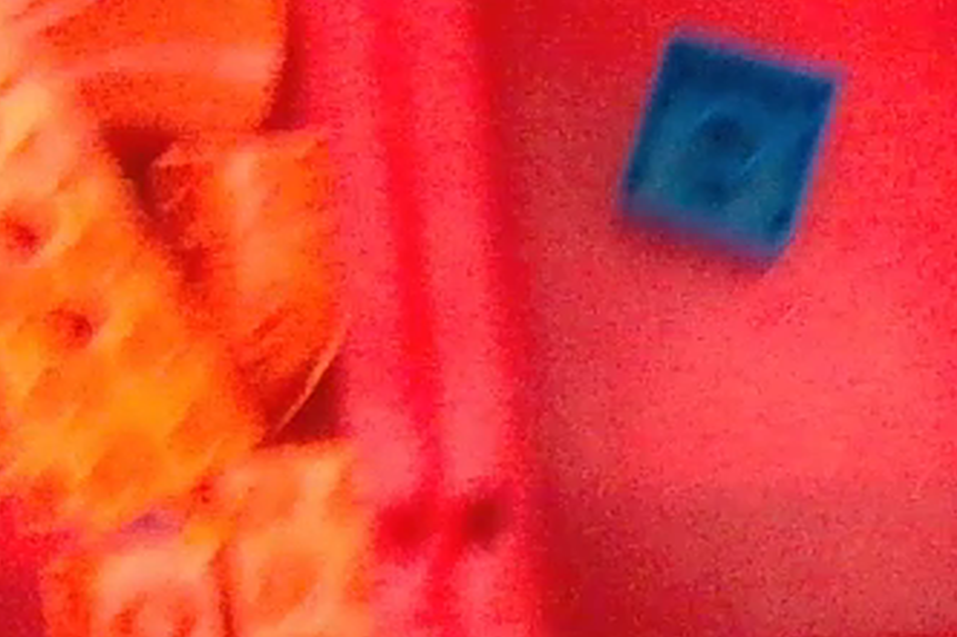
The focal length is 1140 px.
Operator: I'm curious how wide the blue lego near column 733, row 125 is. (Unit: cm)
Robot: 3.2 centimetres
